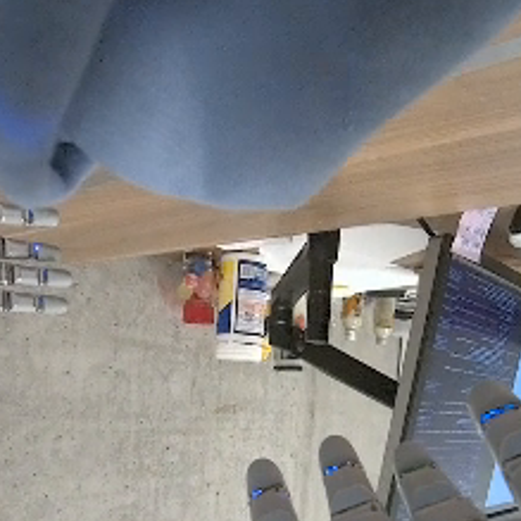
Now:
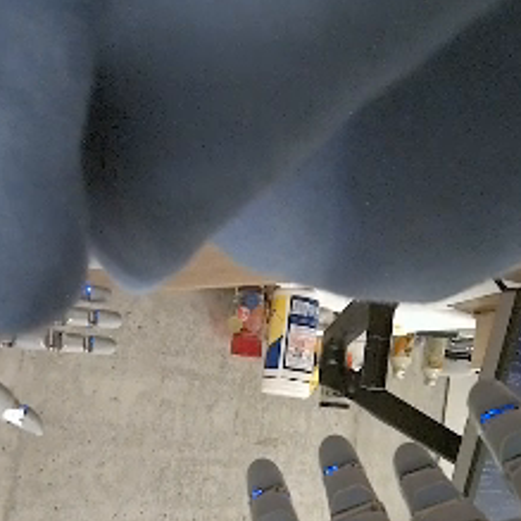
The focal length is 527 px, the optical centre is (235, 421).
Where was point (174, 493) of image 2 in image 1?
[135, 464]
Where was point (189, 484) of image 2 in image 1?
[149, 454]
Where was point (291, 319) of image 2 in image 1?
[240, 284]
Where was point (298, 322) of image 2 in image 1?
[248, 286]
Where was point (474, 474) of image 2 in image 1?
[412, 414]
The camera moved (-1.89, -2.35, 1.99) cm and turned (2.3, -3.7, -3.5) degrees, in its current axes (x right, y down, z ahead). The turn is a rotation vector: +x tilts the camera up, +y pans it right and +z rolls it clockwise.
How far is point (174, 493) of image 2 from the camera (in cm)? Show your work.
In image 1: (135, 464)
Lens distortion: small, but non-square pixels can throw off triangulation
Estimated depth ≈ 120.8 cm
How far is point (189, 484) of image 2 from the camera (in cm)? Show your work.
In image 1: (149, 454)
Lens distortion: small, but non-square pixels can throw off triangulation
Estimated depth ≈ 124.2 cm
